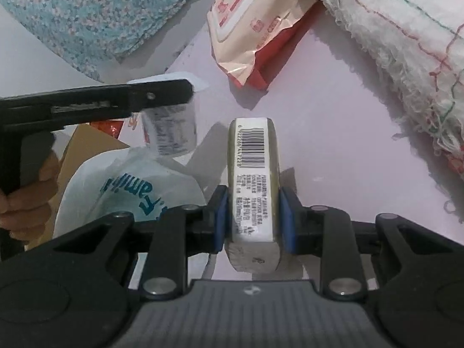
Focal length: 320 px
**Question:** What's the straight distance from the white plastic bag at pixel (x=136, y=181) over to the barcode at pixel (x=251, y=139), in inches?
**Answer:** about 6.2 in

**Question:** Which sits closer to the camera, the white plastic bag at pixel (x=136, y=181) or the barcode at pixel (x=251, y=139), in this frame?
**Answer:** the barcode

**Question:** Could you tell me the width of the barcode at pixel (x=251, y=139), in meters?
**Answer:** about 0.012 m

